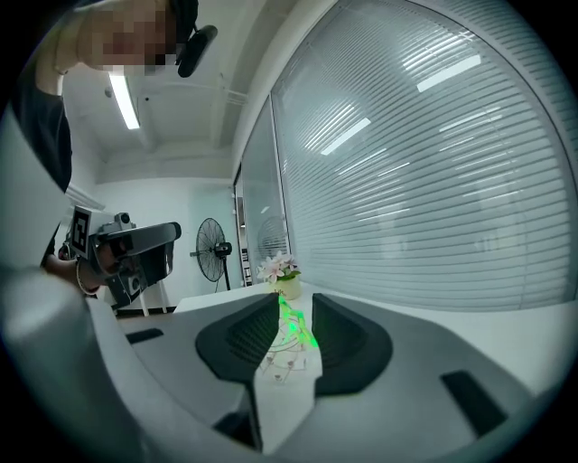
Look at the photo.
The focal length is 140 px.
Query: Point column 284, row 176 closer than the fan seen at column 210, row 250? (yes/no)
Result: Yes.
Query: How far off is point column 363, row 133 from the fan seen at column 210, row 250 in feet? A rough figure will do. Write numbers in words.
Result: Six feet.
Query: What's the depth of point column 261, row 117 in this frame in feet? A rough figure will do. Write numbers in words.
Result: Four feet.
Query: Give me the depth of point column 238, row 275. (Unit: feet) A rough figure will do. Write numbers in words.
Result: Eight feet.
